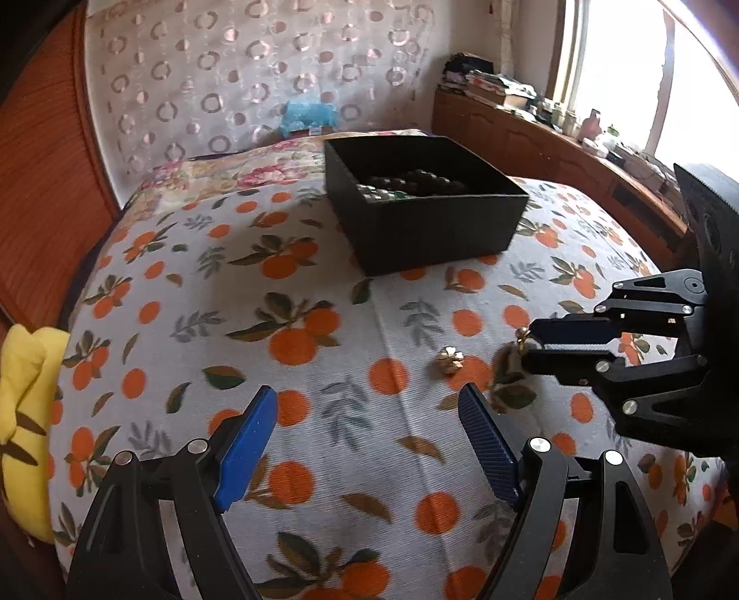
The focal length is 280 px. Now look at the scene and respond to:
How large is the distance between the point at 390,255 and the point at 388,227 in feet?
0.074

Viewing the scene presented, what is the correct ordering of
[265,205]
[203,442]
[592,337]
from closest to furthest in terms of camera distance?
[203,442] < [592,337] < [265,205]

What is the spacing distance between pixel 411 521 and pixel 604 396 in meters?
0.106

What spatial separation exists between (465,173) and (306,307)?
19.0 cm

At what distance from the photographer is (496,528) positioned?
95 millimetres

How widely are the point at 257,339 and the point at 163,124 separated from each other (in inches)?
80.39

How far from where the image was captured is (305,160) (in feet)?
3.275

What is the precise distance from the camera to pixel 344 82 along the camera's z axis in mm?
1442

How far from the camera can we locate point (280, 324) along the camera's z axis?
0.528 ft

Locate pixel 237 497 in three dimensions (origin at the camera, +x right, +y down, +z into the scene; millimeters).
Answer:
(-40, 56, 67)

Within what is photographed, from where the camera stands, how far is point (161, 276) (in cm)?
18.2

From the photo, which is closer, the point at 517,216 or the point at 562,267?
the point at 517,216

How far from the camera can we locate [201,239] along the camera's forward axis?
0.686ft

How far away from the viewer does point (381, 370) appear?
14.6 cm

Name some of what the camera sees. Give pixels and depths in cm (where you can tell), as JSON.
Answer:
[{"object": "gold ring", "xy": [522, 333]}, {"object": "orange-print bedspread", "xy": [296, 296], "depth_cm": 17.5}]

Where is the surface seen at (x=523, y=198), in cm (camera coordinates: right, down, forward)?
(11.0, -8.3, 17.0)

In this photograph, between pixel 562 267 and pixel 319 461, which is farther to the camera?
pixel 562 267

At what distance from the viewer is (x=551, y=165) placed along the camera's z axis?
1.068 m
